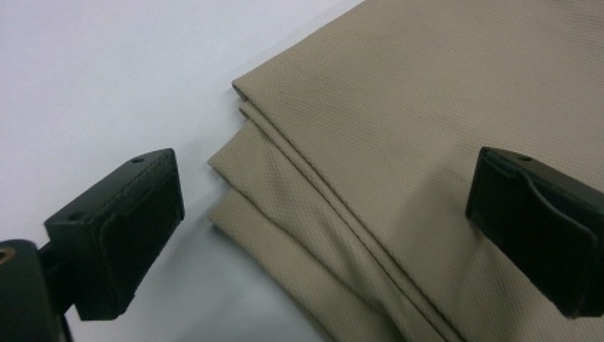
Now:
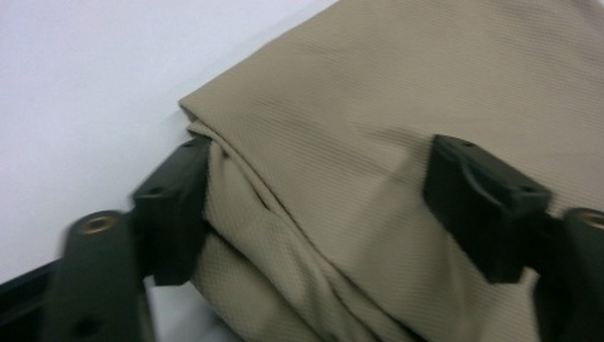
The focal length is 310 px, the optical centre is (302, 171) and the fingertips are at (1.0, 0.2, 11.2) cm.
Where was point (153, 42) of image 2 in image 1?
[188, 28]
